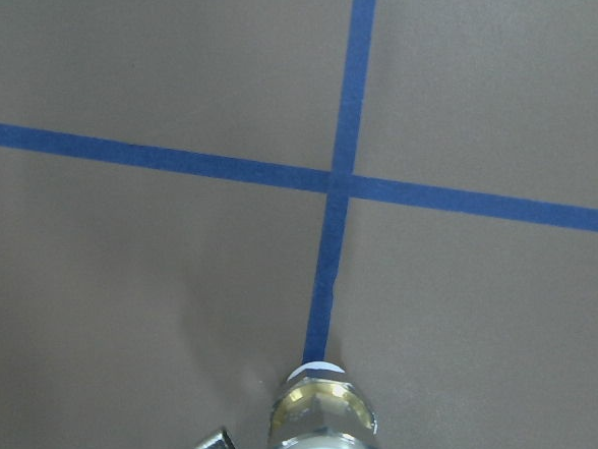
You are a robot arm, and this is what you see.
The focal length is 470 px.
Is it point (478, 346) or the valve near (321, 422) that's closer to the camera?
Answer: valve near (321, 422)
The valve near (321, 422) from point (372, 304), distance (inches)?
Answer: 2.8
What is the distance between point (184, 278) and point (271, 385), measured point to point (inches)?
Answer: 2.5
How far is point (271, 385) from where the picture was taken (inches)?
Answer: 8.6
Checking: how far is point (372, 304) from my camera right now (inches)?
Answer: 8.5
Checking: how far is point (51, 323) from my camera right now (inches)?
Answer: 8.5
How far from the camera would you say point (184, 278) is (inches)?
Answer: 8.5
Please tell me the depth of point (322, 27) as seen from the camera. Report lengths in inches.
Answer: 8.1
